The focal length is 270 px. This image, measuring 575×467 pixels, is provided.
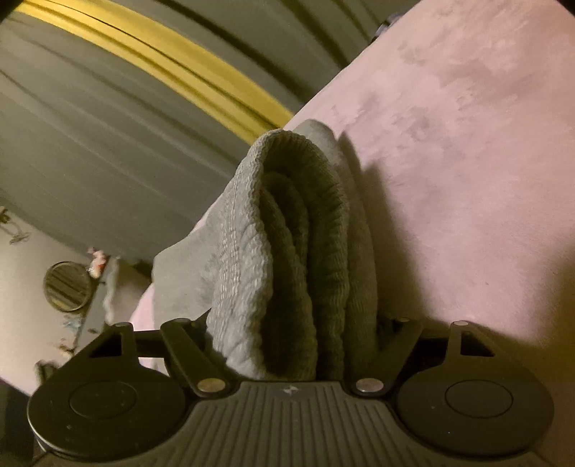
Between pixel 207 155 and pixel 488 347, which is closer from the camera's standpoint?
pixel 488 347

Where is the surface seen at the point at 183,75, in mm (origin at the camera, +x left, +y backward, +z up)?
(413, -819, 647)

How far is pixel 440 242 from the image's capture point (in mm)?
107

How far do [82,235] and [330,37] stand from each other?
1767 millimetres

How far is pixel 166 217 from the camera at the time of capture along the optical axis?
1285 millimetres

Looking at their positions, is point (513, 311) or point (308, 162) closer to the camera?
point (513, 311)

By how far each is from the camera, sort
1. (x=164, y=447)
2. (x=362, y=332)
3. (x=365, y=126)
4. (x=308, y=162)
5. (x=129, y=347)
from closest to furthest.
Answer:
(x=164, y=447), (x=129, y=347), (x=362, y=332), (x=308, y=162), (x=365, y=126)

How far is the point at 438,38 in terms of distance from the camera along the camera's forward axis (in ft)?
0.485

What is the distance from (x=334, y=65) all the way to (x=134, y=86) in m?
0.799

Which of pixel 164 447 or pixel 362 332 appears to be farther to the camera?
pixel 362 332

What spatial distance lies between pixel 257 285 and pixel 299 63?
3.270ft

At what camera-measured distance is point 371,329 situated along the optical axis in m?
0.096

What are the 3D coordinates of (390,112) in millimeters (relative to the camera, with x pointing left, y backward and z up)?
(-73, -169, 96)

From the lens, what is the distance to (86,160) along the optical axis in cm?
101.6

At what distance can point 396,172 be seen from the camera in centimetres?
14.5

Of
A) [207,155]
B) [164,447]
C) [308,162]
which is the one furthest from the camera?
[207,155]

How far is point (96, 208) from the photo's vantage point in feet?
4.027

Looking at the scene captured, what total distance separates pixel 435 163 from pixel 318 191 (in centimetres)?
6.7

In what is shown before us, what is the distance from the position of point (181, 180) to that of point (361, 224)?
117.6 cm

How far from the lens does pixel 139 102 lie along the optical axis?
2.847ft

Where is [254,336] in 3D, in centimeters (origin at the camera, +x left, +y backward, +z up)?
(1.0, -7.4, -2.7)

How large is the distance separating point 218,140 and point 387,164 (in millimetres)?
1006

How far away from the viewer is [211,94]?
0.884 m
